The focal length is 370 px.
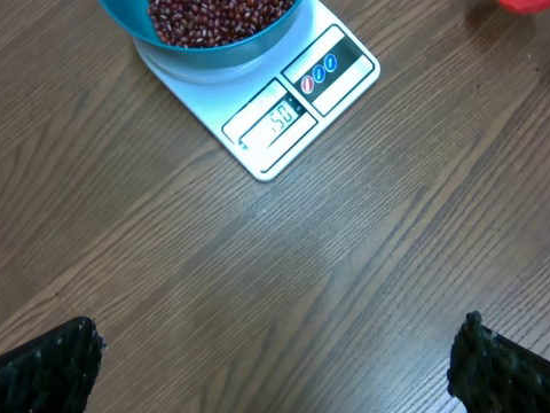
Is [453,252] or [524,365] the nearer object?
[524,365]

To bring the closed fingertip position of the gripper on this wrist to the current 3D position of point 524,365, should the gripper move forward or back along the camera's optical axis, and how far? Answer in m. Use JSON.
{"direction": "back", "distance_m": 0.026}

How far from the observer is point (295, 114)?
0.33 meters

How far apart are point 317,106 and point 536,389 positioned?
29.1cm

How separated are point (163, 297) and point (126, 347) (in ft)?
0.17

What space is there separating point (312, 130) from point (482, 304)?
213 mm

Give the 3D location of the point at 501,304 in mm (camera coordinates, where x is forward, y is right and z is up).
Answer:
(318, 197, -85)

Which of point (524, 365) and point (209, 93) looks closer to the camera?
point (524, 365)

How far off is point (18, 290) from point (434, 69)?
43.5 centimetres

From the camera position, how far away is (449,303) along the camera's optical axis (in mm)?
321

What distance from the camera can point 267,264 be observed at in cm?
33.2

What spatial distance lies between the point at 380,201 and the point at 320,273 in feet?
0.28

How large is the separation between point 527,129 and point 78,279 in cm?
43.2

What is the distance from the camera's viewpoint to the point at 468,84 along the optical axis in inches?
13.47

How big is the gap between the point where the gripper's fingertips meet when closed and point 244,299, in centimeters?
24.0

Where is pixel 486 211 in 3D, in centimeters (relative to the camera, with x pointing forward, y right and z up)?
(32.8, 18.9, -0.5)

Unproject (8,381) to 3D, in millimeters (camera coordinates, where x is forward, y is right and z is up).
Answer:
(65, -47, -31)

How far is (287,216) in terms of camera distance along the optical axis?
336 mm

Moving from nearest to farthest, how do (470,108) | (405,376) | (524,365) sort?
(524,365)
(405,376)
(470,108)

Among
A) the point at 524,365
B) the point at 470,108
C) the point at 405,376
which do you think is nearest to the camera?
the point at 524,365

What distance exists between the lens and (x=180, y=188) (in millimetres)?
343

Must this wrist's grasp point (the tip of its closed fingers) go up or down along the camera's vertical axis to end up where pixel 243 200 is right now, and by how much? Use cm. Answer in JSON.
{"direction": "up", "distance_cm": 4.0}

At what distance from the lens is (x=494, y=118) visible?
33.7 centimetres

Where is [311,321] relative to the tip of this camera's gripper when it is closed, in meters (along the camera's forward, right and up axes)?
(0.229, 0.031, -0.067)

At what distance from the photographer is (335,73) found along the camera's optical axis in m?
0.33

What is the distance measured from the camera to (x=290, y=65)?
1.080ft
